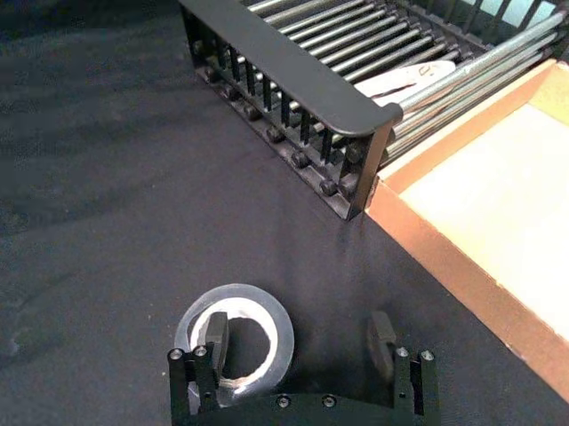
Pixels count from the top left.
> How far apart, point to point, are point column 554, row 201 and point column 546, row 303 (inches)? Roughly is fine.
3 inches
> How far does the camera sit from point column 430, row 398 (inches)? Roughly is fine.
5 inches
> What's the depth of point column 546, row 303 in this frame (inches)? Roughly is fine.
8 inches
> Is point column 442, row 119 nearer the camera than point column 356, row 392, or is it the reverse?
point column 356, row 392
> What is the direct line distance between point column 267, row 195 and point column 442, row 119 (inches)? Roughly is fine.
5 inches
